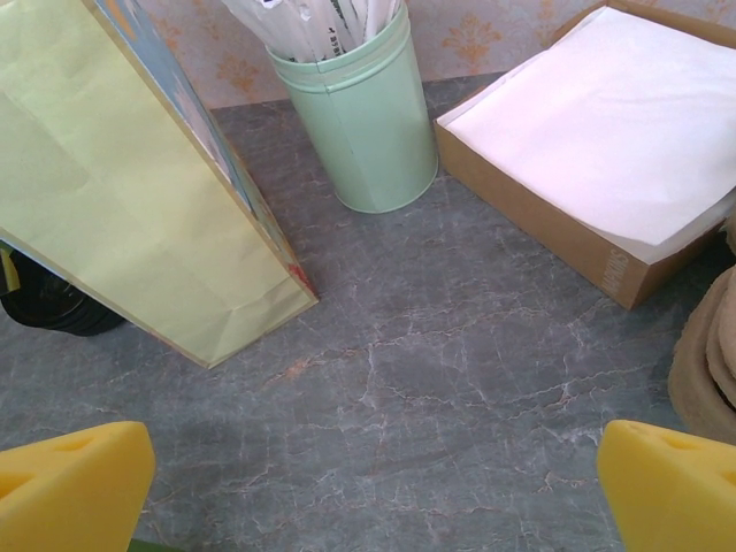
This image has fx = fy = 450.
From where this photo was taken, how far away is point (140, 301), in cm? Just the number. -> 29
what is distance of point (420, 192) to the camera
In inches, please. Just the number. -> 16
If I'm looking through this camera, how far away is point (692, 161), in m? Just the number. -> 0.30
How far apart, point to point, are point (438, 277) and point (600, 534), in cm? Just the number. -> 20
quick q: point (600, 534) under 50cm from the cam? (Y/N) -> Y
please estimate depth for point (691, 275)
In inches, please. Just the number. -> 12
